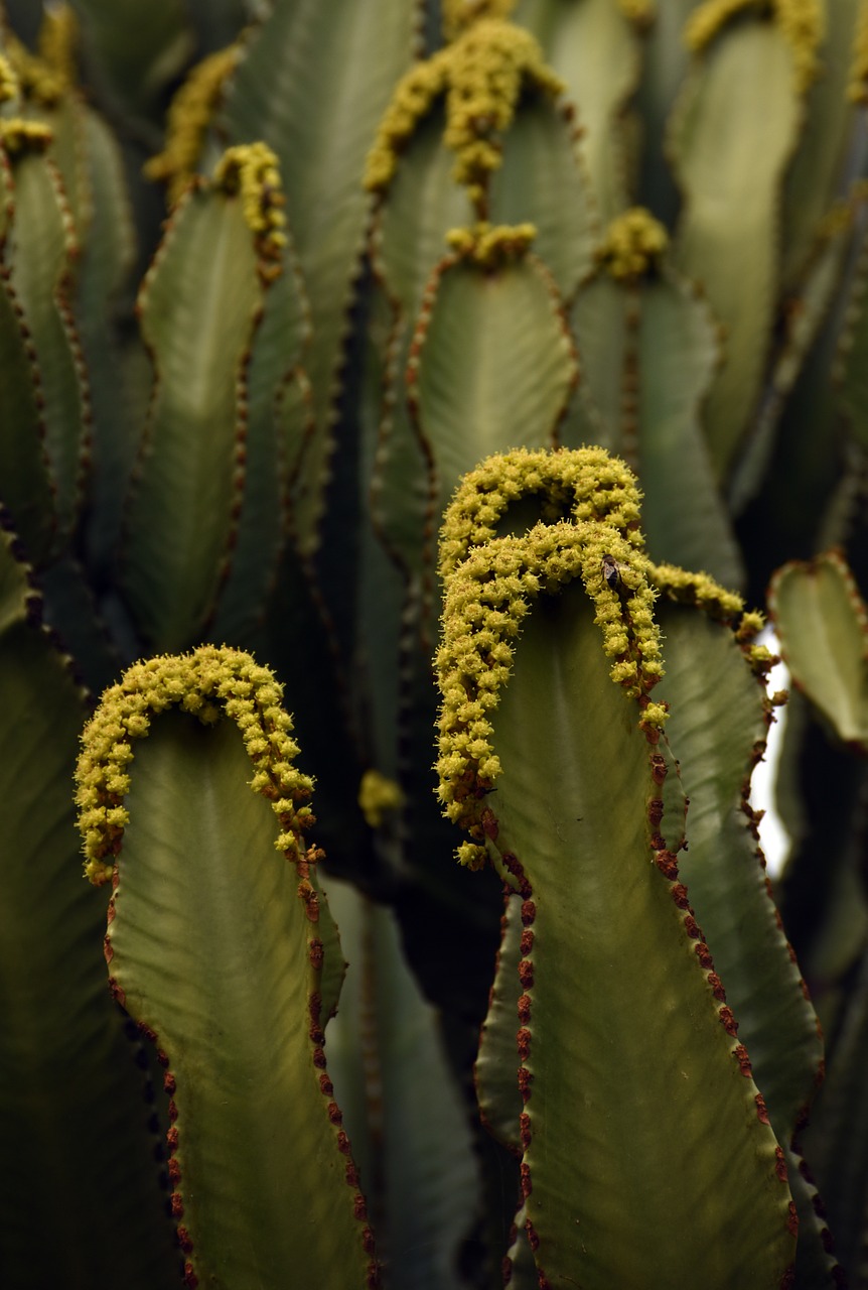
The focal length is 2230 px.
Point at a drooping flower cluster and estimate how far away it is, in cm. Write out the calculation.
Pixel: (514, 588)
Endpoints: (459, 855), (591, 447)
Size in pixels = √((591 − 459)² + (855 − 447)²) = 429 px
True size ≈ 14.4 cm
Distance = focal length × true size ÷ size in pixels = 2230 × 14.4 ÷ 429 = 74.9 cm
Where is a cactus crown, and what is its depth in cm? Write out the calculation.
Pixel: (202, 701)
Endpoints: (77, 779), (283, 710)
Size in pixels = √((283 − 77)² + (779 − 710)²) = 217 px
True size ≈ 7.6 cm
Distance = focal length × true size ÷ size in pixels = 2230 × 7.6 ÷ 217 = 78.1 cm
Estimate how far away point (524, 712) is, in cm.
75.5
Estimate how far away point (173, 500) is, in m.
0.99
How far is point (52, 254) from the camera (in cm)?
97.0
